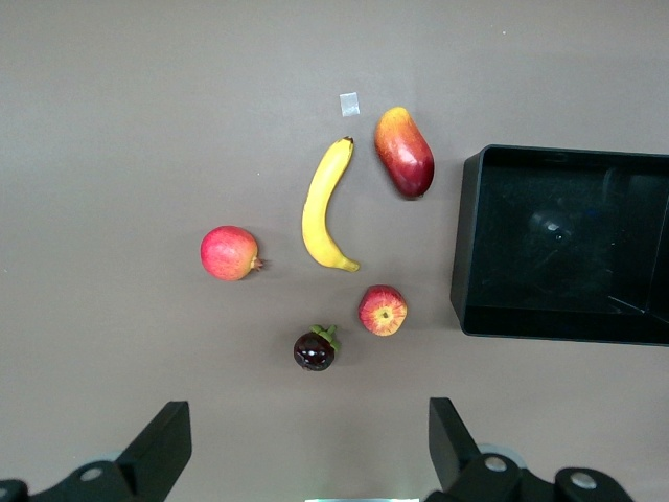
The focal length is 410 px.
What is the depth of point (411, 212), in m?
0.596
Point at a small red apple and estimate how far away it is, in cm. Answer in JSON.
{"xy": [382, 311], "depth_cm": 56.0}
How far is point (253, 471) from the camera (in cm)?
68.4
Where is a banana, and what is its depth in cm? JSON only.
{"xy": [324, 250], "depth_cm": 57.9}
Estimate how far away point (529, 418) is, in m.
0.656
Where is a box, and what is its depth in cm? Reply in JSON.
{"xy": [562, 245], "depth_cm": 60.0}
